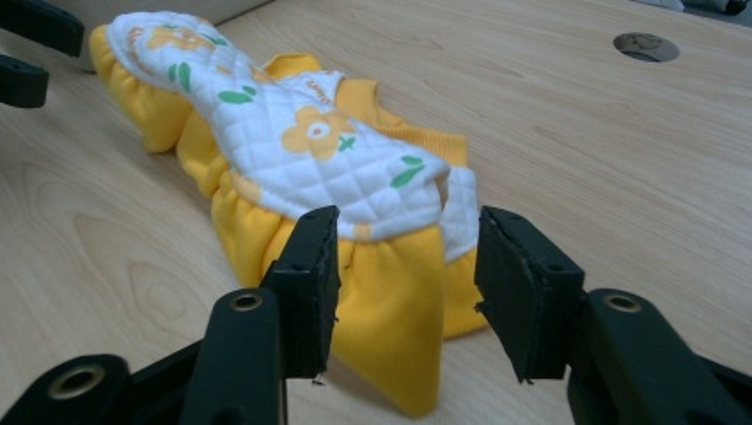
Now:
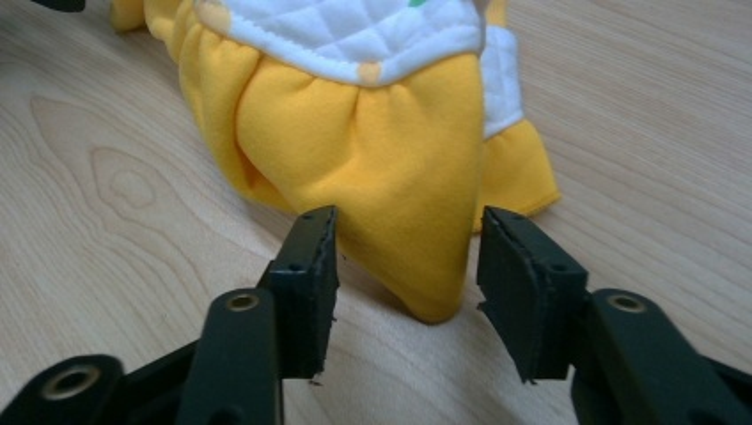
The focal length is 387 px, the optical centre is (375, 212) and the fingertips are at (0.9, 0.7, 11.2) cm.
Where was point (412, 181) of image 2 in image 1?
[395, 318]
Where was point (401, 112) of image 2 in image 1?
[387, 263]
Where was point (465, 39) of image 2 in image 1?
[430, 217]
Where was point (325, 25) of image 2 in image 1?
[329, 197]
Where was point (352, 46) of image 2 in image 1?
[349, 213]
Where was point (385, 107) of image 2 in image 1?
[375, 257]
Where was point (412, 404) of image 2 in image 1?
out of view
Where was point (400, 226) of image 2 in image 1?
[388, 351]
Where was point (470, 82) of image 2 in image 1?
[434, 248]
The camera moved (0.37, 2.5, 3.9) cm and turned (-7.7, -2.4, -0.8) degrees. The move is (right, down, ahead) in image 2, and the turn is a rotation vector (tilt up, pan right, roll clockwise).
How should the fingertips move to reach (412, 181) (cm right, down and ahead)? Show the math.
Match in image 1: (395, 318)
Lens distortion: small
With the camera's turn undone = (395, 318) rotated by (7.7, 2.4, 0.8) degrees = (409, 264)
Shift in y = 264 - 181 = 83 px
Pixels from centre = 264 - 212 = 52 px
Depth = (focal length * move down - pixels from centre * move ahead) / shift = (387 * 2.5 - 52 * 3.9) / 83 = (967.5 - 202.8) / 83 = 764.7 / 83 = 9.2 cm
Right of the camera = (x - centre x) * depth / focal length = (412 - 375) * 9.2 / 387 = 0.9 cm
Down from the camera = (y - centre y) * depth / focal length = (181 - 212) * 9.2 / 387 = -0.7 cm
Offset = (right, down, depth) - fingertips = (0.9, -0.7, 9.2) - (0.9, 0.7, 11.2) = (0.0, -1.4, -2.0) cm
Between the fingers? no
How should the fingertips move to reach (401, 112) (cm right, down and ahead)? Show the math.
Match in image 1: (387, 263)
Lens distortion: small
With the camera's turn undone = (387, 263) rotated by (7.7, 2.4, 0.8) degrees = (403, 211)
Shift in y = 211 - 112 = 99 px
Pixels from centre = 211 - 212 = -1 px
Depth = (focal length * move down - pixels from centre * move ahead) / shift = (387 * 2.5 - (-1) * 3.9) / 99 = (967.5 - (-3.9)) / 99 = 971.4 / 99 = 9.8 cm
Right of the camera = (x - centre x) * depth / focal length = (401 - 375) * 9.8 / 387 = 0.7 cm
Down from the camera = (y - centre y) * depth / focal length = (112 - 212) * 9.8 / 387 = -2.5 cm
Offset = (right, down, depth) - fingertips = (0.7, -2.5, 9.8) - (0.9, 0.7, 11.2) = (-0.2, -3.2, -1.4) cm
Between the fingers? no
